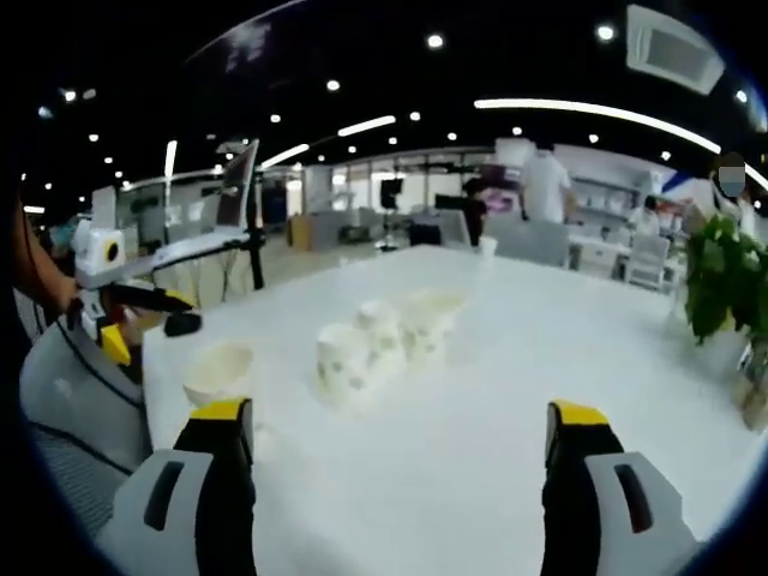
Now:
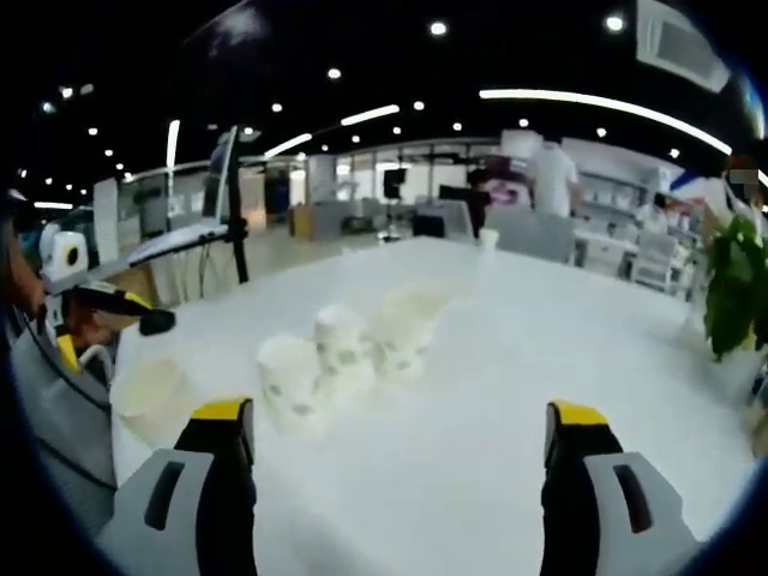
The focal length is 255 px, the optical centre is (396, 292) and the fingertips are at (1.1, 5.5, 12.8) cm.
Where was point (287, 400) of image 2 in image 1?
[345, 375]
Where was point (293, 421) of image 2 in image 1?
[345, 396]
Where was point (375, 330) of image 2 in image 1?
[407, 321]
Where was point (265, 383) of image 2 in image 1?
[326, 361]
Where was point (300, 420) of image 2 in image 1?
[352, 394]
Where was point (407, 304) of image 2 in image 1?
[430, 301]
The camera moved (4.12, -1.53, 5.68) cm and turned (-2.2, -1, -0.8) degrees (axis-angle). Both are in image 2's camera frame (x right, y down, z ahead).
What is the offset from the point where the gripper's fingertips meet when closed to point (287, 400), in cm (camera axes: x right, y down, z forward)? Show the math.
Match in image 1: (345, 375)
Lens distortion: too large to triangulate
Estimated depth ~ 18.0 cm
Right of the camera ~ -8.8 cm
Down from the camera ~ 8.8 cm
Offset = (right, down, depth) - fingertips = (-8.8, 8.8, 18.0) - (1.1, 5.5, 12.8) = (-9.9, 3.3, 5.2) cm
Between the fingers? no
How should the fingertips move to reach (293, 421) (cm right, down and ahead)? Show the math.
Match in image 1: (345, 396)
Lens distortion: too large to triangulate
Estimated depth ~ 19.1 cm
Right of the camera ~ -9.1 cm
Down from the camera ~ 11.5 cm
Offset = (right, down, depth) - fingertips = (-9.1, 11.5, 19.1) - (1.1, 5.5, 12.8) = (-10.2, 6.0, 6.3) cm
Between the fingers? no
